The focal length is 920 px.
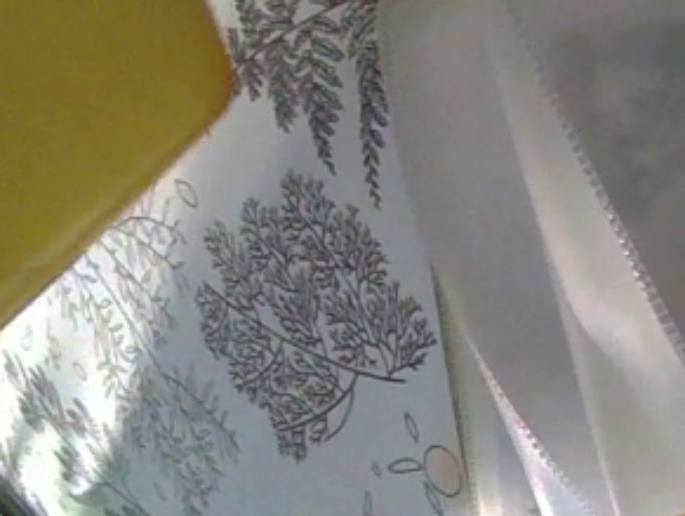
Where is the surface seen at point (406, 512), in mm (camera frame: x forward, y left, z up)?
(165, -12, -45)

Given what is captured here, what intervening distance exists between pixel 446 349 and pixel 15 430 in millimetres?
223

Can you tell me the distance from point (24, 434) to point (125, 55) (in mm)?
264

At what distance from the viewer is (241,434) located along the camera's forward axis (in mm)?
207

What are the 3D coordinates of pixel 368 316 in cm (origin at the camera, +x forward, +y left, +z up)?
(16.4, -0.5, -1.0)

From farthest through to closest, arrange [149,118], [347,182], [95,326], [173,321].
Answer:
[95,326]
[173,321]
[347,182]
[149,118]

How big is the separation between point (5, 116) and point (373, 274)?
0.300ft

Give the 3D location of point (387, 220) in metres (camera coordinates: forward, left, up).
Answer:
(0.155, -0.008, 0.006)

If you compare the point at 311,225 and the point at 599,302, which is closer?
the point at 599,302

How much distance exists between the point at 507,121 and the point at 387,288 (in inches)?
1.83

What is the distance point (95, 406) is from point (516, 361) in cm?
16.7

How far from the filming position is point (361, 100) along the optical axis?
154 mm

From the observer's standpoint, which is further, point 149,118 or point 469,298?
point 469,298

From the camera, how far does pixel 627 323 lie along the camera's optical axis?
110mm

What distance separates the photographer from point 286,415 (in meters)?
0.191

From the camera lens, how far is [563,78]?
114 millimetres

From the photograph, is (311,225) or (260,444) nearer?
(311,225)

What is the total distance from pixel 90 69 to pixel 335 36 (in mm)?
82

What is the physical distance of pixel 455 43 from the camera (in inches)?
5.16

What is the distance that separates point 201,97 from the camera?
89mm

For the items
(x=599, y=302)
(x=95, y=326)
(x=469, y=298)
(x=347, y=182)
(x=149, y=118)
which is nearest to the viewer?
(x=149, y=118)

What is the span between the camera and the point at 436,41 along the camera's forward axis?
5.31 inches

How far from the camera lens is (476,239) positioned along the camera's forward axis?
0.446ft
